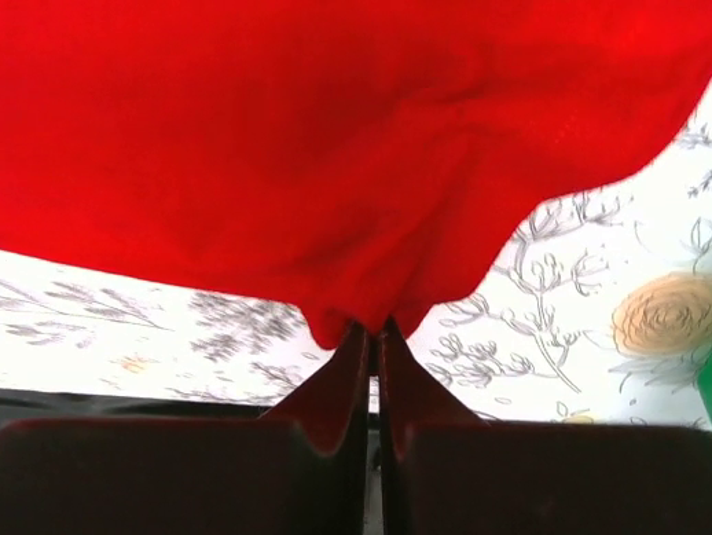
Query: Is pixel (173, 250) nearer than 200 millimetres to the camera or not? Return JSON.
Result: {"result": true}
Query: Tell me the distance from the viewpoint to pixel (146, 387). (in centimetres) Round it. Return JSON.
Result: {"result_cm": 22}
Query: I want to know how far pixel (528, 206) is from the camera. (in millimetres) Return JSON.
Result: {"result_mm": 146}
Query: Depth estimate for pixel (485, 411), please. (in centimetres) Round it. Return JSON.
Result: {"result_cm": 21}
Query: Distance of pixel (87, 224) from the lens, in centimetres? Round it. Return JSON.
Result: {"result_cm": 16}
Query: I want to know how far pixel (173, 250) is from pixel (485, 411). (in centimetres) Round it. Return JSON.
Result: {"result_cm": 13}
